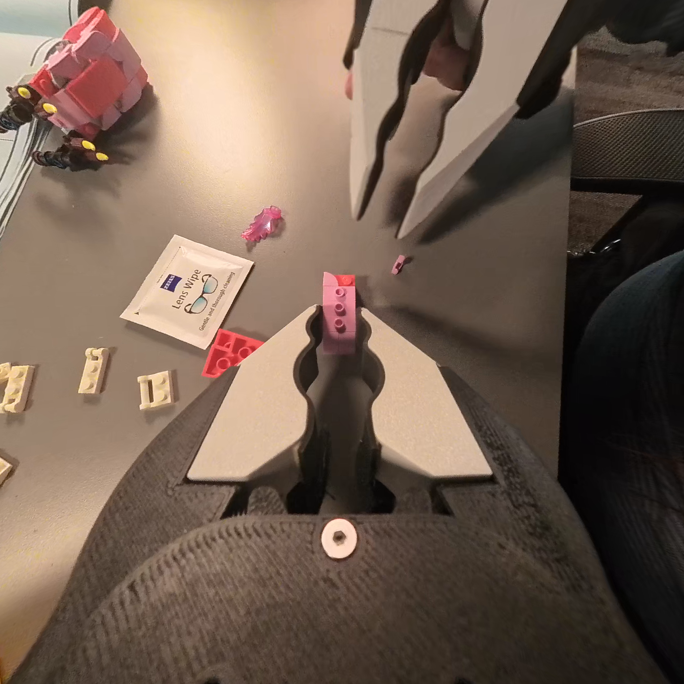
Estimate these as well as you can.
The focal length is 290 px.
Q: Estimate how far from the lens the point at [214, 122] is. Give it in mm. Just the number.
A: 193
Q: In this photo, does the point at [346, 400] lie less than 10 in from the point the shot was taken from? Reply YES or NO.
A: YES
